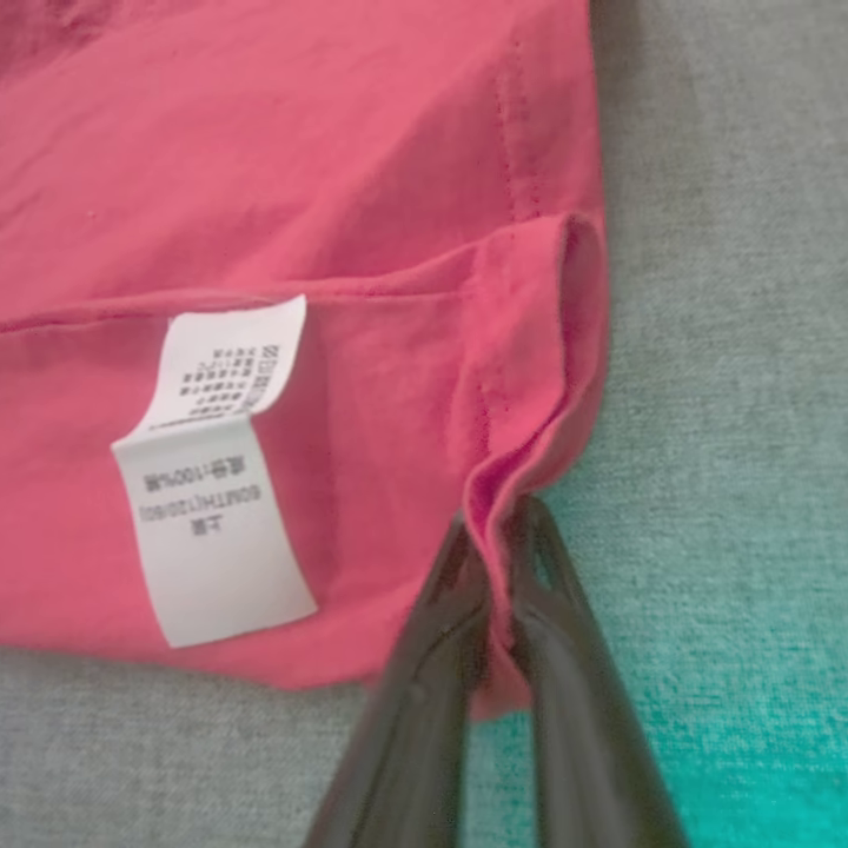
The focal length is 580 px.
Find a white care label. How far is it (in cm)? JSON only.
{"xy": [229, 590], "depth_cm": 9.3}
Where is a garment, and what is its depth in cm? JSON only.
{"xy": [113, 166], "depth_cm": 15.7}
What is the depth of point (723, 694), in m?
0.085
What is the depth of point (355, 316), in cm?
10.6
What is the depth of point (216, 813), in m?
0.093
